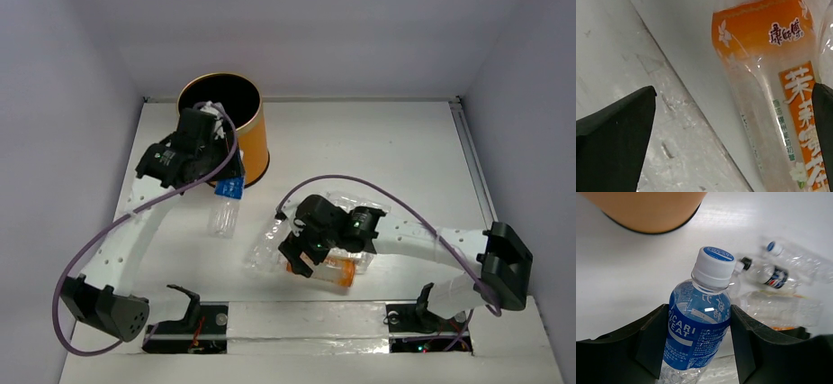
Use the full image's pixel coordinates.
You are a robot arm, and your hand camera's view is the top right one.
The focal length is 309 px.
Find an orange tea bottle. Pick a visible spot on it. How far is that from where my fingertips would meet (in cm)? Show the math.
Where the fingertips would meet: at (733, 91), depth ≈ 14.9 cm
Orange tea bottle: at (762, 65), depth ≈ 17.2 cm
Ahead = object depth - fingertip depth = 17.2 - 14.9 = 2.3 cm
Right of the fingertips ≈ 1.5 cm
Down from the fingertips ≈ -1.2 cm
Straight-line distance = √(ahead² + right² + down²) = √(2.3² + 1.5² + (-1.2)²) = 3.0 cm
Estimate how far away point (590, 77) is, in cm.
27.9
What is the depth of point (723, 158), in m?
0.273
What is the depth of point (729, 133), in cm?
26.5
